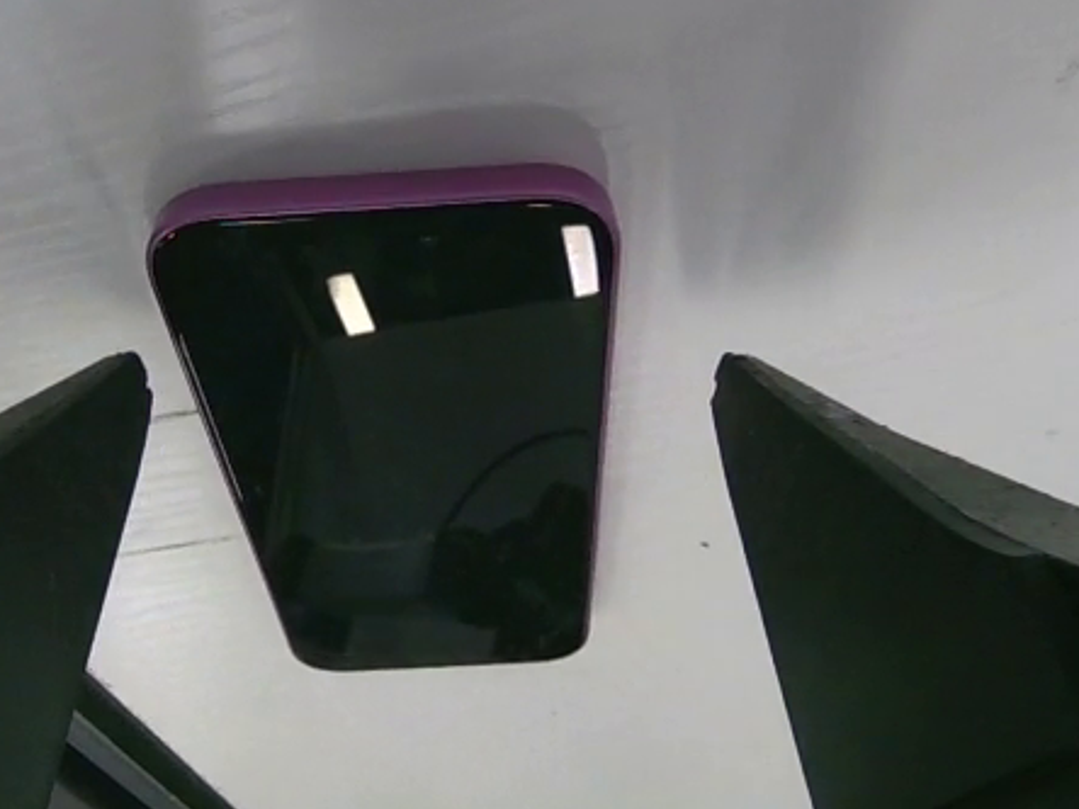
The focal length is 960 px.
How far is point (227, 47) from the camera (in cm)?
12.9
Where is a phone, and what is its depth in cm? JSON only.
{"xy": [392, 336], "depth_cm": 15.1}
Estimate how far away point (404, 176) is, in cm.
14.1
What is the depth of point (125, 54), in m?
0.129
